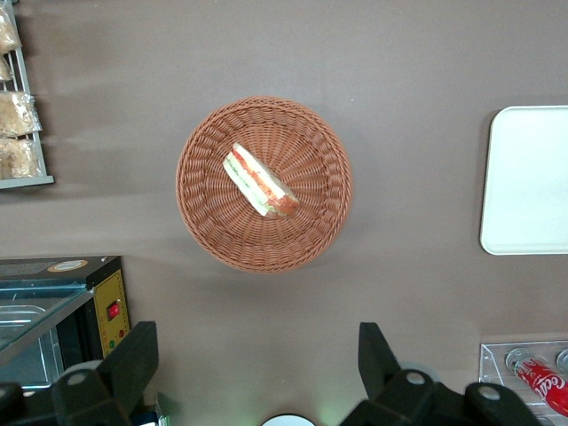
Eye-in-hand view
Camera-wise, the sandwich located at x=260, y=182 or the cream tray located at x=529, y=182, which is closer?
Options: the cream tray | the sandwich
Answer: the sandwich
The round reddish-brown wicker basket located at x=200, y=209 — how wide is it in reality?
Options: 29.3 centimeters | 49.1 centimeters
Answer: 29.3 centimeters
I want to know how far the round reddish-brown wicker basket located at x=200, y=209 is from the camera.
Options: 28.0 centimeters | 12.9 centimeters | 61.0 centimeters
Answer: 61.0 centimeters
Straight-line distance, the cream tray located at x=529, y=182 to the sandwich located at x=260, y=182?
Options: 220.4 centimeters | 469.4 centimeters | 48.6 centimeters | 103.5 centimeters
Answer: 48.6 centimeters
